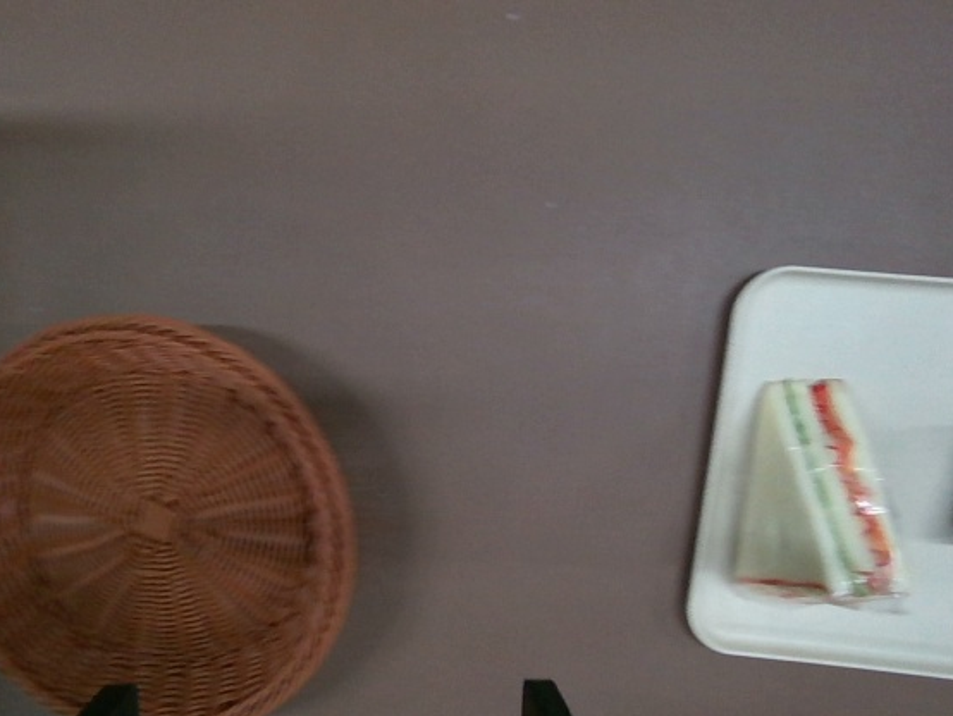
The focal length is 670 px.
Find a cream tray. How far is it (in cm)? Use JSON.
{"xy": [902, 329], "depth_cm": 42.6}
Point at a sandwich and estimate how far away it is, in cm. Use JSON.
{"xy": [816, 491], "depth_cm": 39.1}
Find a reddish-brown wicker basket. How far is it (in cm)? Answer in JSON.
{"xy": [136, 518], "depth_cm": 48.3}
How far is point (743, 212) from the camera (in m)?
0.426
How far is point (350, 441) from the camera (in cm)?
47.0
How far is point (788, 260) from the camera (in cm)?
42.8
